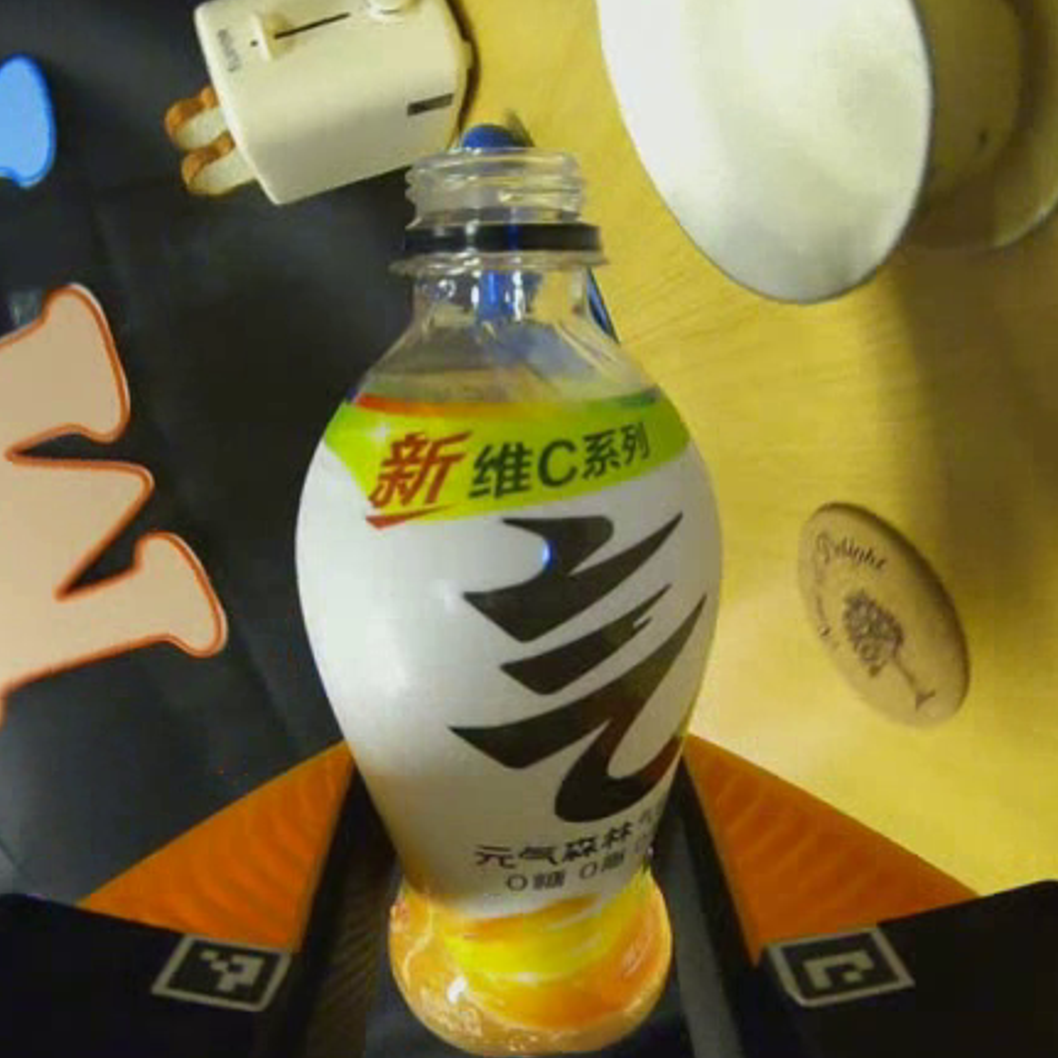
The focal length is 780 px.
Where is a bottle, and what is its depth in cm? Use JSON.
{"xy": [506, 521], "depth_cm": 8.0}
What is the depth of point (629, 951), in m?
0.107
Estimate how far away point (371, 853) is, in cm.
10.1
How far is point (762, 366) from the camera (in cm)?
27.7
